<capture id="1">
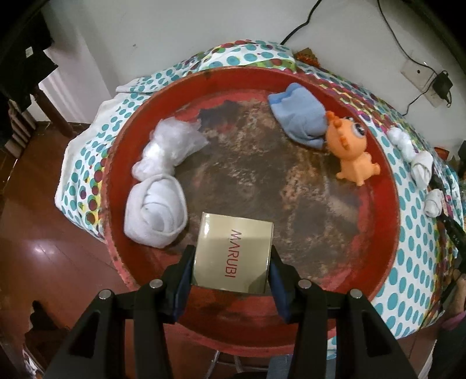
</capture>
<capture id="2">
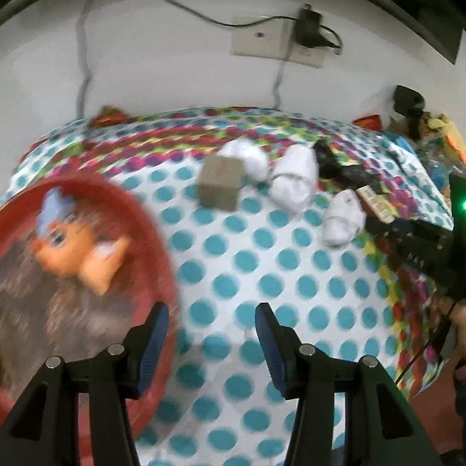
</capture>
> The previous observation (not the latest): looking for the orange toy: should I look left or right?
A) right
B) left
A
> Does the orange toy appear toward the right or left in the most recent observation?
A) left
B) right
A
